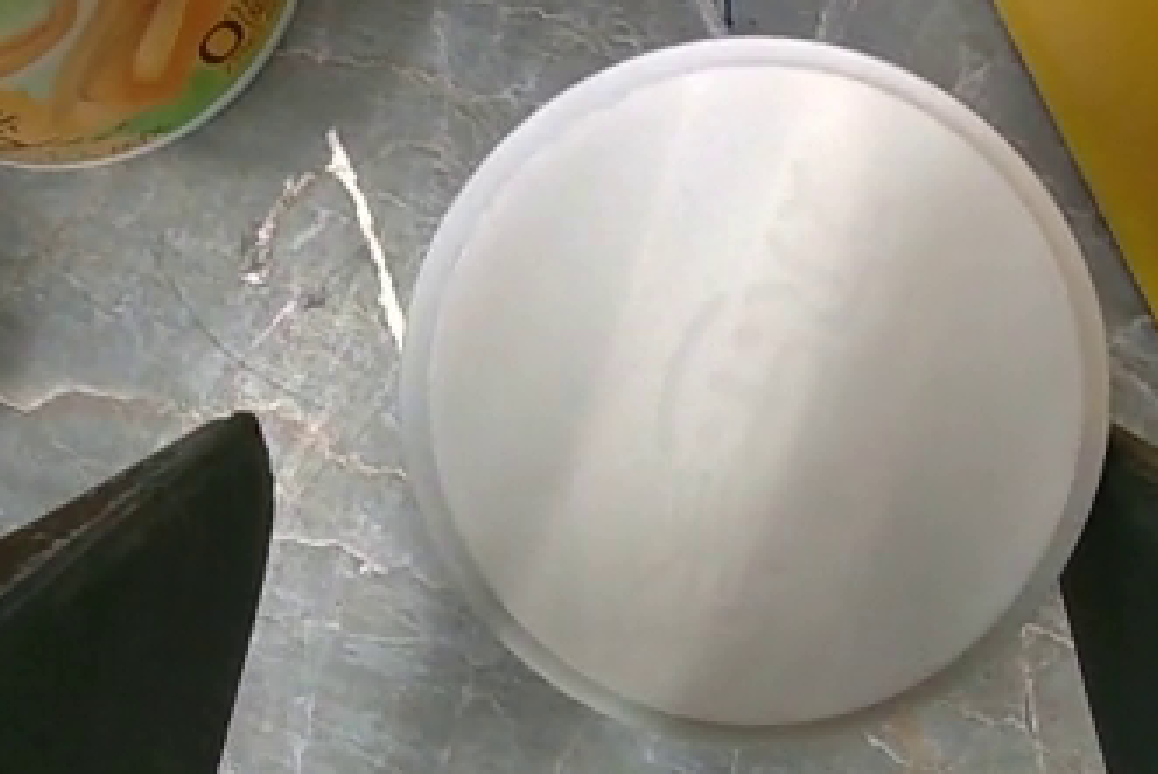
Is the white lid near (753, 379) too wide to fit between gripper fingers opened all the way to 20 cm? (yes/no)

no

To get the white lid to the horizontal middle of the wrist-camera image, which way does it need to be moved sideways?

left

